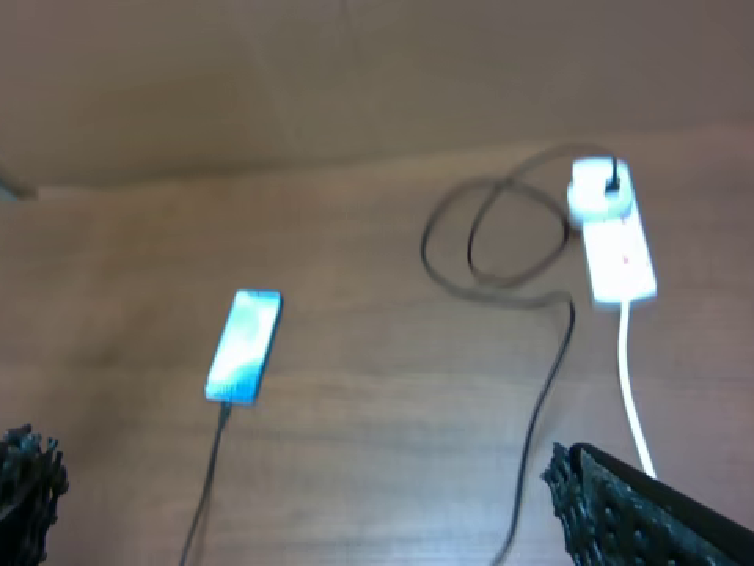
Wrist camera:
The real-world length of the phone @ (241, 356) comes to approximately 16 centimeters.
